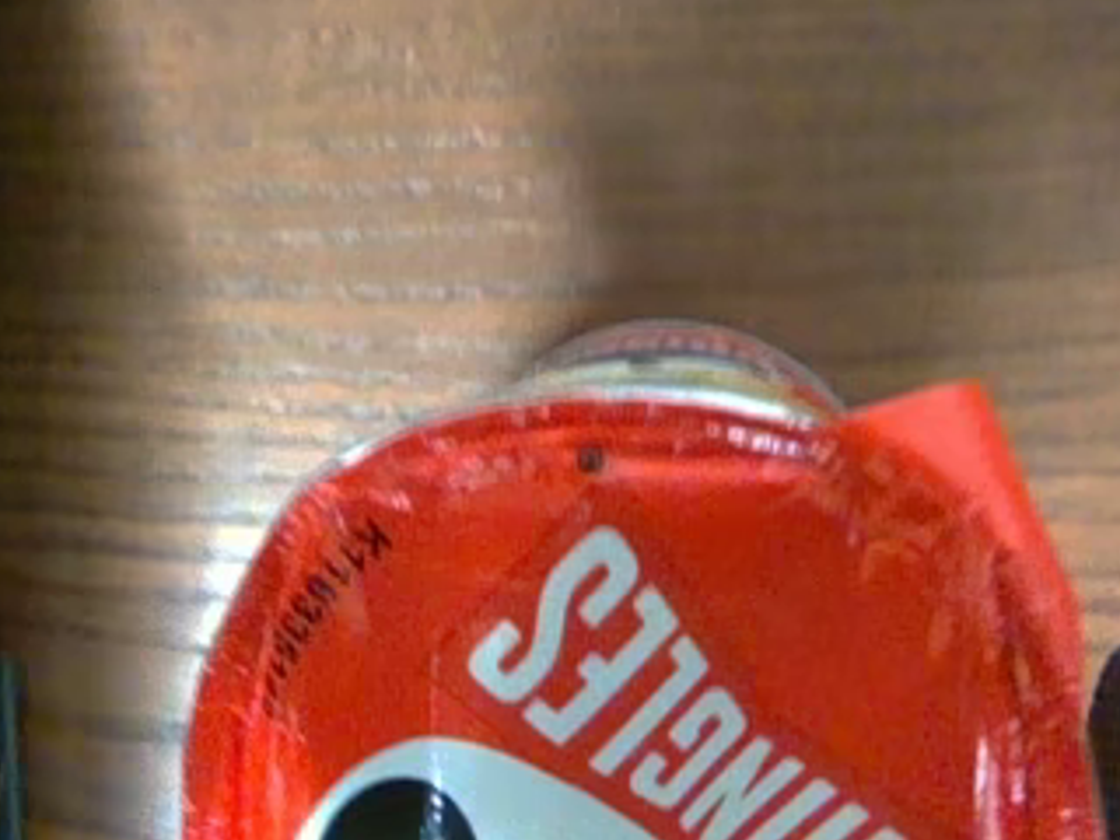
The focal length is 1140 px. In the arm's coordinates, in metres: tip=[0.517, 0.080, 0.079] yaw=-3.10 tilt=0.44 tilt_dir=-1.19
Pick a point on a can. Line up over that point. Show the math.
Can: pixel (638, 691)
Where the gripper would land: (519, 741)
Gap right in the image: about 0.010 m
Gap up in the image: about 0.010 m
Image right, in the arm's axes = (cos(yaw), sin(yaw)) = (cos(-3.10), sin(-3.10)) = (-0.999, -0.042)
Image up, in the arm's axes = (-sin(yaw), cos(yaw)) = (0.042, -0.999)
Move = gap right * image right + gap up * image up = 0.010 * (-0.999, -0.042) + 0.010 * (0.042, -0.999) = (-0.010, -0.010) m
Target = tip + move = (0.517, 0.080) + (-0.010, -0.010) = (0.507, 0.070) m
Length of the move = sqrt((-0.010)^2 + (-0.010)^2) = 0.014 m
Lined up before the move (within 0.02 m)? 0.014 < 0.02, so yes
